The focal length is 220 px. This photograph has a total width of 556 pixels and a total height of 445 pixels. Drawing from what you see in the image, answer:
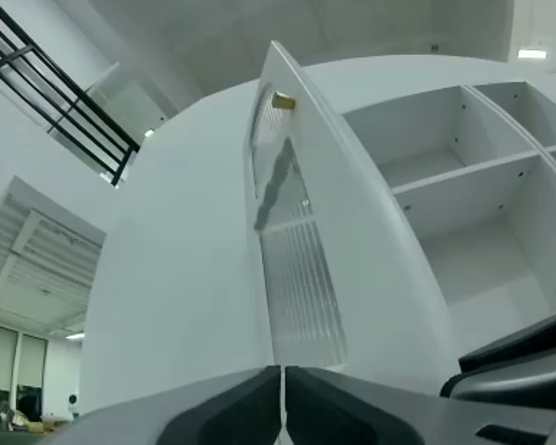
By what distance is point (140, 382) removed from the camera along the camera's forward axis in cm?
61.5

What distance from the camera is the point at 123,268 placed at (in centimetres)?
102.3

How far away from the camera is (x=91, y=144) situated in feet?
5.590

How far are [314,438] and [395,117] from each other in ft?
2.420

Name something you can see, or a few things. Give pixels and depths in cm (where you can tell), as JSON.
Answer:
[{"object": "bare cabinet shelves", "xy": [468, 183], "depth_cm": 36.8}, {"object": "door", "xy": [303, 254]}]

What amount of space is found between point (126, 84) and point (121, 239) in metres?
2.898

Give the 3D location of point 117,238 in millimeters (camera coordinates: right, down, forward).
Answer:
(-1038, 70, 1233)

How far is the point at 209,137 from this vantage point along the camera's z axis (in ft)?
4.611

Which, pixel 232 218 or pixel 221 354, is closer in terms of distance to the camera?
pixel 221 354

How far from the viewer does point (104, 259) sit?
3.887ft

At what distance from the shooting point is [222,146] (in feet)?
4.081

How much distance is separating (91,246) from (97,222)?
0.571 metres

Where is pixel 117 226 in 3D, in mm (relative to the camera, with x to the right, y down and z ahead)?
(-1101, -5, 1317)

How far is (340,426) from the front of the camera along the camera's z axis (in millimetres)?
51

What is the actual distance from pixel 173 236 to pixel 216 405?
1.017 meters

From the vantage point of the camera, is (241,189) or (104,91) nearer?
(241,189)

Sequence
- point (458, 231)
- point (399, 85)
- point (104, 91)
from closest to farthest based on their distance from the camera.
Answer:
point (458, 231) → point (399, 85) → point (104, 91)

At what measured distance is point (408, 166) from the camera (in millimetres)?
687
